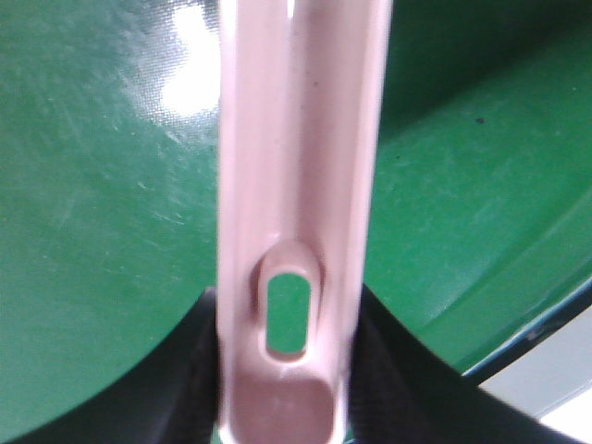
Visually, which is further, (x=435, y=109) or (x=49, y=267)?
(x=49, y=267)

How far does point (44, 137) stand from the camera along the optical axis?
0.19 meters

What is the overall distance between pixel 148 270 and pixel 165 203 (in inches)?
1.76

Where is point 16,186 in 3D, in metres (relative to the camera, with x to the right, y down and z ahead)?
(-0.120, -0.006, 0.207)

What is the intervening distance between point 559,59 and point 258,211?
0.12 meters

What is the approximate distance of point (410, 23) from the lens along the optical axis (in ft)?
0.50

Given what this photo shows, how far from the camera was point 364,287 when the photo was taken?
112mm

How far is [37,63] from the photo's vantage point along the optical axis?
173 millimetres

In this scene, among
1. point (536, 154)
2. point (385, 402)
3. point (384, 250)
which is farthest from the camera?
point (384, 250)

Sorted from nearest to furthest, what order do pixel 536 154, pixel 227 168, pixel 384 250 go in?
pixel 227 168
pixel 536 154
pixel 384 250

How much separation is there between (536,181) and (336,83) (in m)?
0.11

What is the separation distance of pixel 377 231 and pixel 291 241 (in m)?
0.09

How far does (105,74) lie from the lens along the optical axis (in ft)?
0.57

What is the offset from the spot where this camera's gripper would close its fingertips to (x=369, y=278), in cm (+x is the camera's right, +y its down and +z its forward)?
(4.1, 0.7, 9.8)

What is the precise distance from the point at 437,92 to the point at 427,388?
11.8 centimetres

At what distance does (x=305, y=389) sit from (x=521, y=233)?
14.4 cm

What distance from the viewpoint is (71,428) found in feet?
0.22

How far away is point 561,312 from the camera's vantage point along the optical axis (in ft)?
0.72

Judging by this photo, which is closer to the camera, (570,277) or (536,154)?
(536,154)

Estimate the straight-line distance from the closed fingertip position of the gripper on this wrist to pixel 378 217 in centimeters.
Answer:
9.0

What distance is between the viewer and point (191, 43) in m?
0.16

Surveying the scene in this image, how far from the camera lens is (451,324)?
23.2 centimetres

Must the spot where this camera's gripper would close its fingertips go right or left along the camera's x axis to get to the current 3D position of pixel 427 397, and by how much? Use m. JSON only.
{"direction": "right", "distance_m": 0.022}

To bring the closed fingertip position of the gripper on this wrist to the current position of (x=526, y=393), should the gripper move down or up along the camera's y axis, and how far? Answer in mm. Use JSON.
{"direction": "down", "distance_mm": 61}

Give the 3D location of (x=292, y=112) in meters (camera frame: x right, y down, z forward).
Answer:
(0.002, -0.022, 0.116)

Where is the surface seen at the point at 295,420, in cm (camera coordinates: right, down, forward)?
(0.3, 4.7, 9.9)

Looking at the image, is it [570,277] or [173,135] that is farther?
[570,277]
